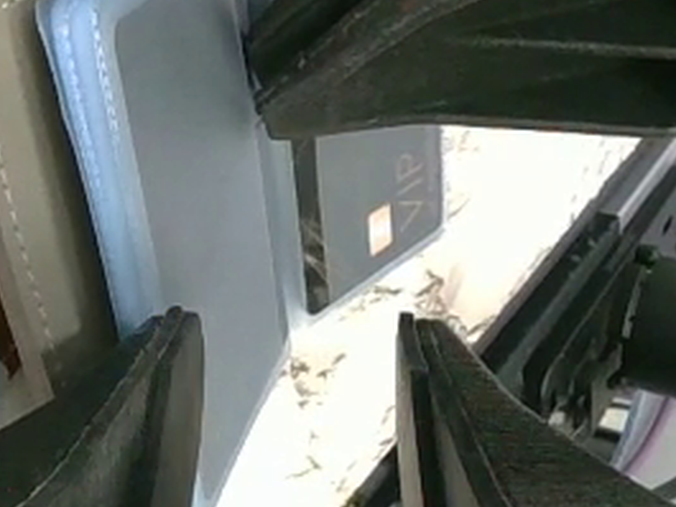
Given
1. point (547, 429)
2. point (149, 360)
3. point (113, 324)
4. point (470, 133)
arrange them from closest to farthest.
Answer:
point (547, 429) < point (149, 360) < point (113, 324) < point (470, 133)

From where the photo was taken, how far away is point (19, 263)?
0.128m

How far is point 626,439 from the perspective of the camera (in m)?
0.532

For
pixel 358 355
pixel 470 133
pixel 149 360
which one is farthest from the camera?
pixel 470 133

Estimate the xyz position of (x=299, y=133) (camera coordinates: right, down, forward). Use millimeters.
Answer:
(-7, -22, 182)

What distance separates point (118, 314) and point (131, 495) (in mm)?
43

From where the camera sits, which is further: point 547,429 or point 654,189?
point 654,189

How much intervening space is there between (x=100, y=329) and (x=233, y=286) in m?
0.043

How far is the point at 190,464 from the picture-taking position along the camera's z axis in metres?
0.139

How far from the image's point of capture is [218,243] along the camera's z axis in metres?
0.174

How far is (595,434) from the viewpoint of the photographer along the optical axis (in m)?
0.482

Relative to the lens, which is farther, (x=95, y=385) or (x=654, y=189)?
(x=654, y=189)

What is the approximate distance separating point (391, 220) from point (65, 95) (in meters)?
0.125

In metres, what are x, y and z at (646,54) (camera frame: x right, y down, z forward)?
(0.051, -0.033, 0.164)

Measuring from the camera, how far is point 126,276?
0.461ft

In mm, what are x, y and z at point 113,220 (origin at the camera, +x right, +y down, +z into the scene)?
(-30, -5, 136)

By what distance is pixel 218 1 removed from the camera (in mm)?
167

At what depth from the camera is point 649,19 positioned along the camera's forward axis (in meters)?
0.163

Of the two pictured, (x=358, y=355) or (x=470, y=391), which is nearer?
(x=470, y=391)

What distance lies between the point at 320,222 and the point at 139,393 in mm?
108

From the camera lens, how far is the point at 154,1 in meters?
0.142

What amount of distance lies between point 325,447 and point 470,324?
0.279ft

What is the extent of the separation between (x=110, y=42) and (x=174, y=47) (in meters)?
0.021
